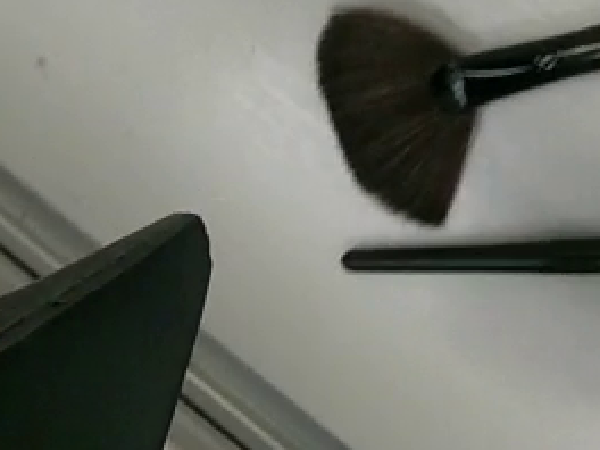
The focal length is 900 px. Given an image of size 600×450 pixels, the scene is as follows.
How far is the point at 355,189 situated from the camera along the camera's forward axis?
30.5cm

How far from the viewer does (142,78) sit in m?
0.328

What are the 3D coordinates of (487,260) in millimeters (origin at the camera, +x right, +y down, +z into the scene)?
(60, 12, 285)

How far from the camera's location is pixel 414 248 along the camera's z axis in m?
0.299

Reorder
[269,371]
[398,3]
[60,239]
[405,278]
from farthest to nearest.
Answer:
1. [60,239]
2. [269,371]
3. [405,278]
4. [398,3]

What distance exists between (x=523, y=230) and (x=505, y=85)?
0.049 m

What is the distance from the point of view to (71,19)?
0.334m

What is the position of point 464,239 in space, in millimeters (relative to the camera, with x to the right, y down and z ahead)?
(54, 5, 293)

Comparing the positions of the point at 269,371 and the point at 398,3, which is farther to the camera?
the point at 269,371

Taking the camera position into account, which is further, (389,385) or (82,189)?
(82,189)

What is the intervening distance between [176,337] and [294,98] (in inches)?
6.76

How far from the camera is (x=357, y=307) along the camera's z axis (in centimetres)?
31.7

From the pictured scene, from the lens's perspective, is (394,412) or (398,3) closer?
(398,3)

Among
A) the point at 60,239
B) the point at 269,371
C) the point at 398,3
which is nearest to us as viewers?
the point at 398,3

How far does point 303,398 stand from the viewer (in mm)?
338

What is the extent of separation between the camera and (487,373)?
30.3 centimetres

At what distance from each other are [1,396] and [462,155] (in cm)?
20.5

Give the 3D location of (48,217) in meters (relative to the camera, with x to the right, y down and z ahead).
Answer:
(-0.092, -0.004, 0.363)

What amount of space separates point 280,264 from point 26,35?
0.126 m

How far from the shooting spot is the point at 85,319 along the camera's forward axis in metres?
0.114

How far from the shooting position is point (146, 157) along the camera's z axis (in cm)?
33.7

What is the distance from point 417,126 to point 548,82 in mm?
44

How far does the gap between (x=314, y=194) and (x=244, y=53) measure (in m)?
0.053
